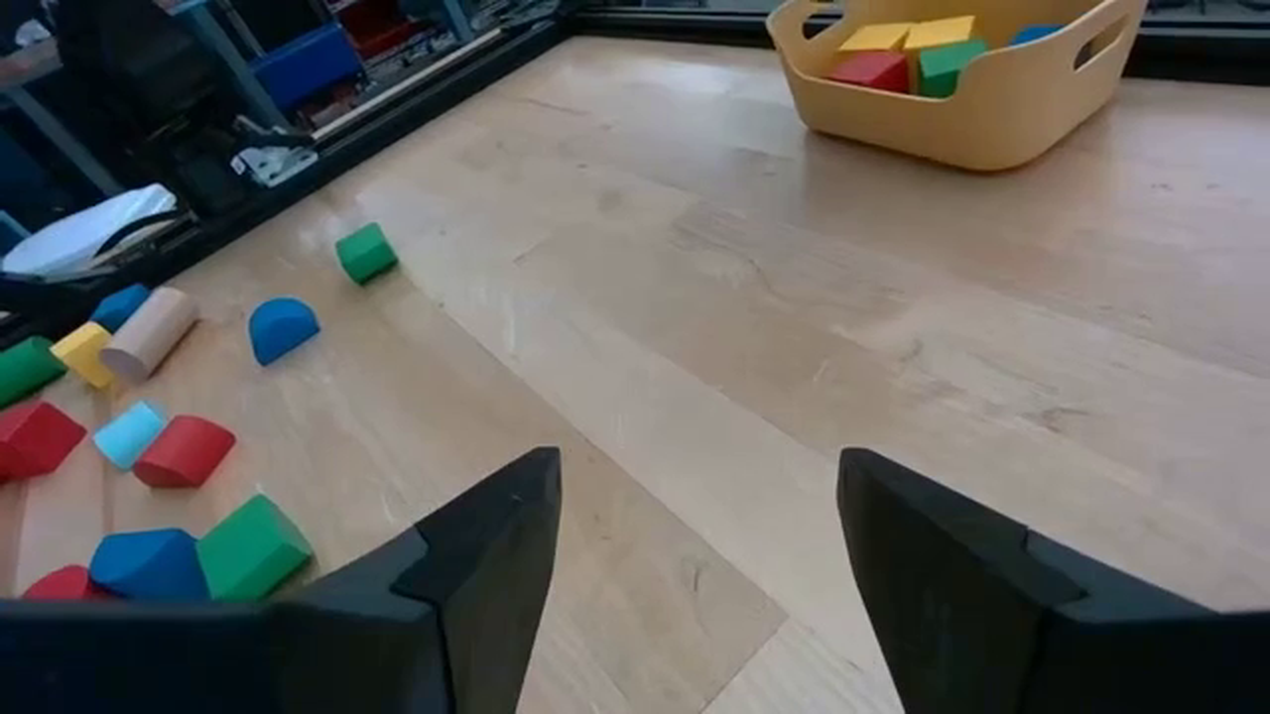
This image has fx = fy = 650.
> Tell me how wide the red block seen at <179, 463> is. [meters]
0.03 m
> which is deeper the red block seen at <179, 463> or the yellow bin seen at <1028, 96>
the red block
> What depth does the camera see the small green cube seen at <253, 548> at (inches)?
9 in
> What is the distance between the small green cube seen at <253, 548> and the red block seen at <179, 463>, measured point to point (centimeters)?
10 cm
